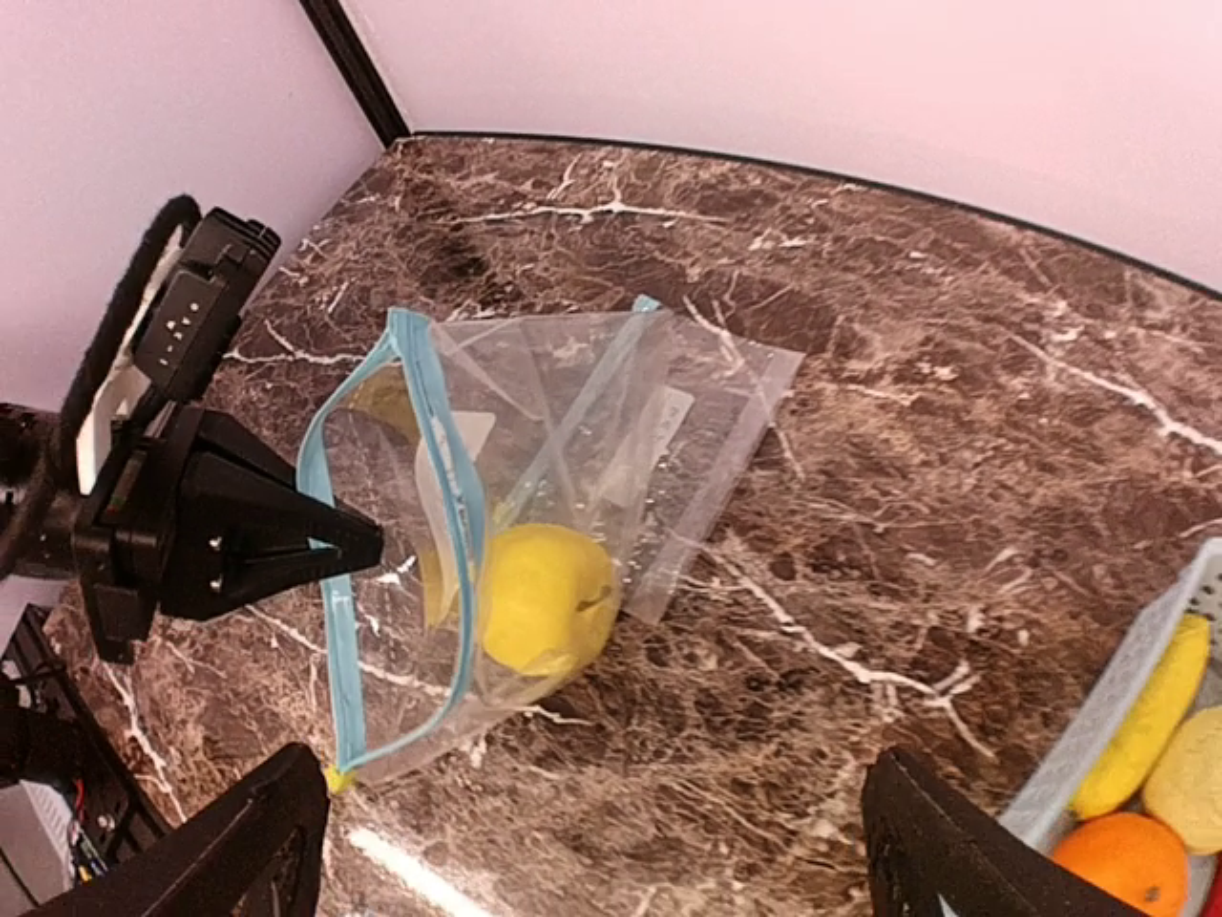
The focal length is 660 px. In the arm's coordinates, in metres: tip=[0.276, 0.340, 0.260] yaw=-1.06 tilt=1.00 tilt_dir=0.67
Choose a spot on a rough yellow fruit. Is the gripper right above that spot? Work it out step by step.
Rough yellow fruit: pixel (1131, 755)
Where the gripper would land: (713, 800)
Offset right in the picture ≈ 0.206 m
Offset up in the picture ≈ -0.013 m, after correcting for the viewing angle (in raw pixels, the point is above the landing spot)
Picture right, in the arm's axes = (cos(yaw), sin(yaw)) = (cos(-1.06), sin(-1.06)) = (0.489, -0.872)
Picture up, in the arm's axes = (-sin(yaw), cos(yaw)) = (0.872, 0.489)
Move = offset right × picture right + offset up × picture up = 0.206 × (0.489, -0.872) + (-0.013) × (0.872, 0.489) = (0.089, -0.186) m
Target = tip + move = (0.276, 0.340) + (0.089, -0.186) = (0.365, 0.154) m
Length of the move = √(0.089² + (-0.186)²) = 0.206 m
Lined up (within 0.02 m)? 0.206 ≥ 0.02, so no
